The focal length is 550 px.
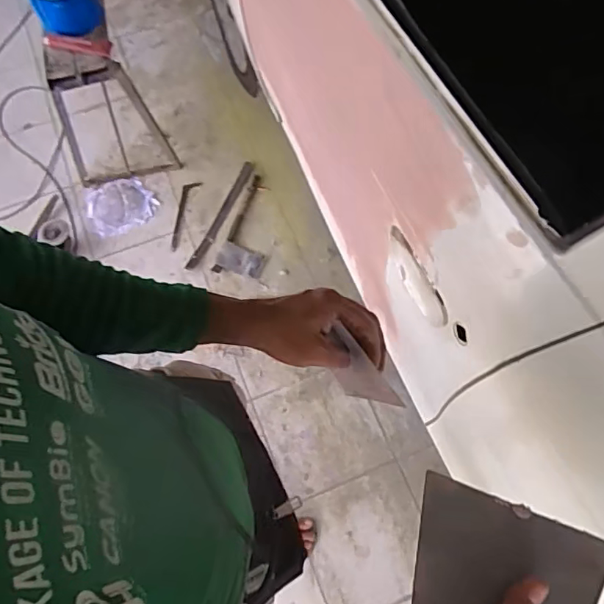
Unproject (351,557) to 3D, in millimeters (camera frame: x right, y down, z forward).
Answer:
(129, 659, 1397)

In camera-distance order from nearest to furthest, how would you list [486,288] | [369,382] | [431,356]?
[369,382]
[486,288]
[431,356]

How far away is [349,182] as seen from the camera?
140.9cm

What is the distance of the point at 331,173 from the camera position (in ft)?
4.75

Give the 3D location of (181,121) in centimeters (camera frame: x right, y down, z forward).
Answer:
(-46.7, -70.3, 215.6)

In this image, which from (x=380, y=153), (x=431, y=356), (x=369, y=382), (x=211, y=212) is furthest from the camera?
(x=211, y=212)

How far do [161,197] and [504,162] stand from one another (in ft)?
5.08

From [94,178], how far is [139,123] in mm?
320

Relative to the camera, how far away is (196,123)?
2.10 m

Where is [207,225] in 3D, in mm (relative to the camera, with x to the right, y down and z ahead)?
(-325, -265, 1903)

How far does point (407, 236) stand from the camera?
2.594ft

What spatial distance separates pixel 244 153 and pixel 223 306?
5.149 feet

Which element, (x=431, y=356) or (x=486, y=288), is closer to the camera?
(x=486, y=288)

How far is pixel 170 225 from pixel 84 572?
168.6 centimetres

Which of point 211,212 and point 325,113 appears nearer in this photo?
point 325,113

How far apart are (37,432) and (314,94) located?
1184mm

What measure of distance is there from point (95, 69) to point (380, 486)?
4.577 feet

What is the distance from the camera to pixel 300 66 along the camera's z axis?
129.0 cm

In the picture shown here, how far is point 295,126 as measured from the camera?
4.779ft

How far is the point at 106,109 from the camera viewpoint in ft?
6.80

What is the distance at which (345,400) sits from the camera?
61.39 inches

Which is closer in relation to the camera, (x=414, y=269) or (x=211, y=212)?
(x=414, y=269)

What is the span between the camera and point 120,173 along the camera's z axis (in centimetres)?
199.8
